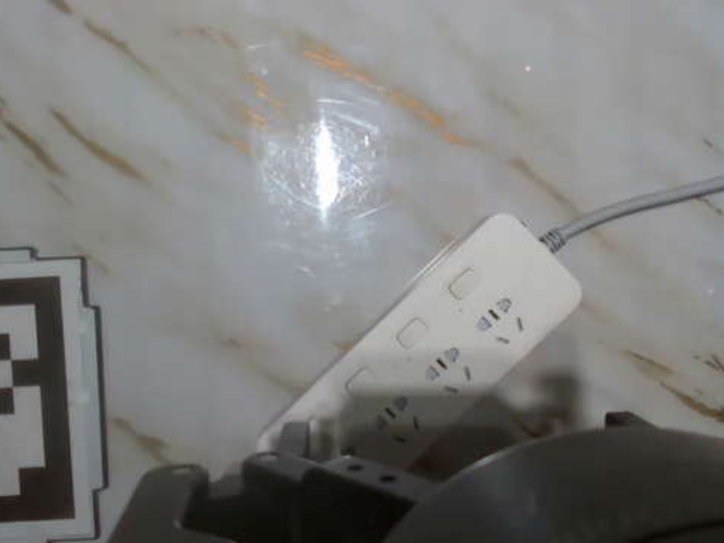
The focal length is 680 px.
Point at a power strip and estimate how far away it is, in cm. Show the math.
Location: (495, 293)
Endpoints: (325, 453), (545, 246)
Span in the image = sqrt((545 - 325)**2 + (453 - 246)**2) = 302 px
Real span ~ 17.9 cm
Depth = focal length * real span / span in the image = 680 * 17.9 / 302 = 40.3 cm
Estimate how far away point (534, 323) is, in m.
0.40
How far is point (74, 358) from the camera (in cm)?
42.6
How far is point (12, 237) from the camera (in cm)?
42.9
